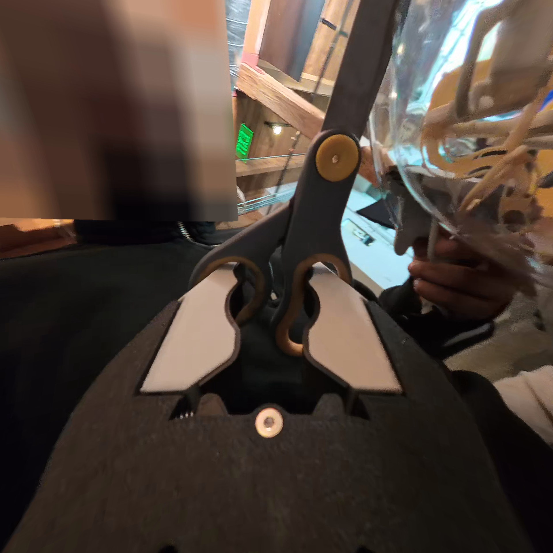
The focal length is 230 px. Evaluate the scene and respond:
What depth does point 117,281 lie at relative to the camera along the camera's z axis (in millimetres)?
207

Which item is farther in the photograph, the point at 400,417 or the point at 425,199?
the point at 425,199

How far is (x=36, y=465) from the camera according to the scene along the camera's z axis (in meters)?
0.13

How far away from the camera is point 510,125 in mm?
96

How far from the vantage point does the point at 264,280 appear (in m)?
0.12

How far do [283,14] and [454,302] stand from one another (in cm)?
277.6

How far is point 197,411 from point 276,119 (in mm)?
4398

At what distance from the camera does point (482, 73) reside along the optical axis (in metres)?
0.09

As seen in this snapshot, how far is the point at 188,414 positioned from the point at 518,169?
15.9cm

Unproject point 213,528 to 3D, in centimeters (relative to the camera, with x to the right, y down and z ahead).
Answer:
(-1.0, 4.2, 3.8)

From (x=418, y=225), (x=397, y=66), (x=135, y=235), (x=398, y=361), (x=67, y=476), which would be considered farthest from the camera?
(x=135, y=235)

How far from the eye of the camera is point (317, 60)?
340.7cm

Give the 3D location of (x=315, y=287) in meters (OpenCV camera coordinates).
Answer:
(0.017, 0.005, 0.103)

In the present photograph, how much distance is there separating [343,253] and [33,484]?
0.671 feet

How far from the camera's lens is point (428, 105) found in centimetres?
10.8

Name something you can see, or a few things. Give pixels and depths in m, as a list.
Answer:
- sphere (464,119): 0.104 m
- yellow pivot (337,157): 0.091 m
- green lit sign (244,143): 2.777 m

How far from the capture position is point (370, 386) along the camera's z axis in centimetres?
6.4

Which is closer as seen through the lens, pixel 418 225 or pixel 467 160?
pixel 467 160
